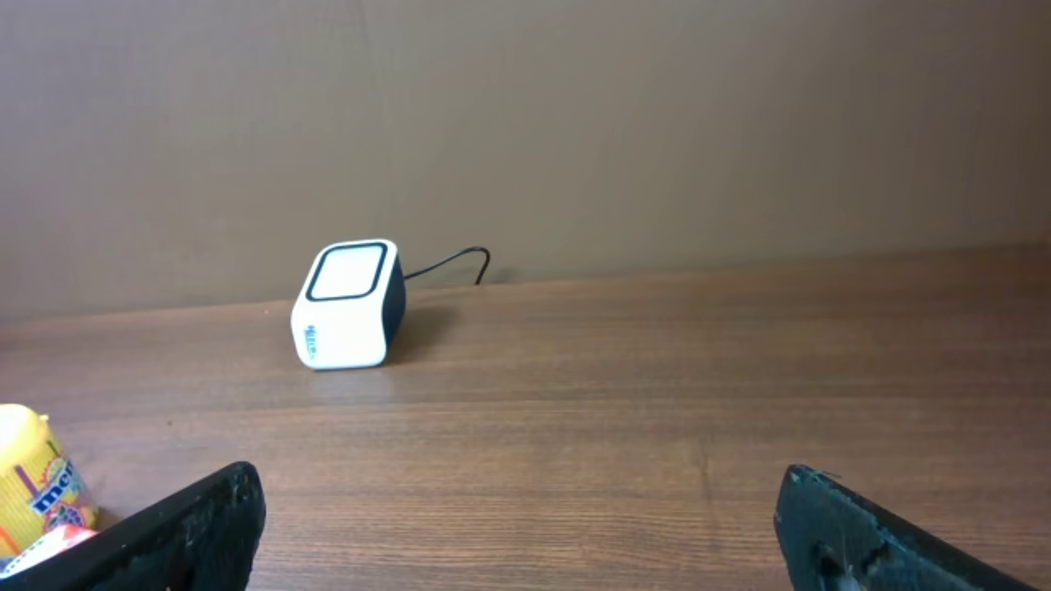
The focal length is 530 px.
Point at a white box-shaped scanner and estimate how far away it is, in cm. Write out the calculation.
Location: (348, 312)
Endpoints: (296, 304), (404, 304)
Apparent span = 404 − 296 = 108 px
Actual span ≈ 10.1 cm
Distance = focal length × actual span ÷ apparent span = 530 × 10.1 ÷ 108 = 49.6 cm
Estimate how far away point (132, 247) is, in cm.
69.0
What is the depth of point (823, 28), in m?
0.514
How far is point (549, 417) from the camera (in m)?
0.405
